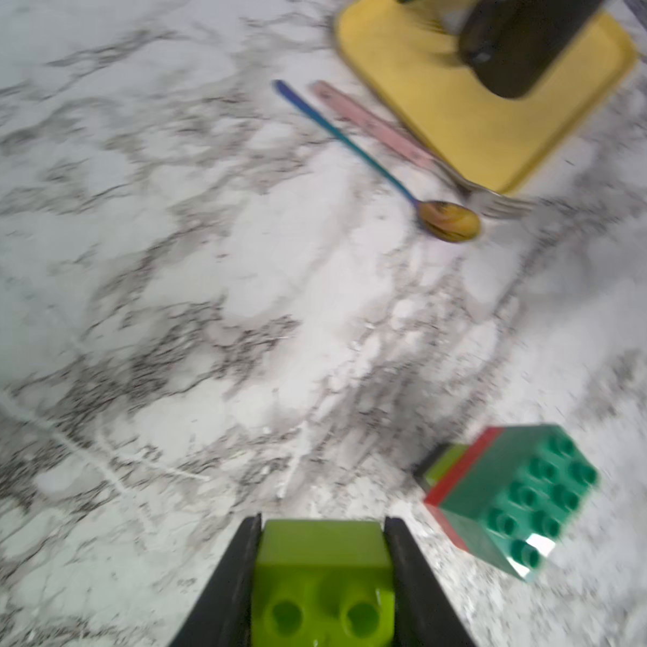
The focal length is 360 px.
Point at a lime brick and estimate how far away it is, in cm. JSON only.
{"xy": [324, 585], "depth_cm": 6.9}
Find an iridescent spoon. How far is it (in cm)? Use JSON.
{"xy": [451, 221], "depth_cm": 28.5}
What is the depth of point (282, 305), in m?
0.255
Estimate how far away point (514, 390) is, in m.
0.282
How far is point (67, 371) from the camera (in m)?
0.217
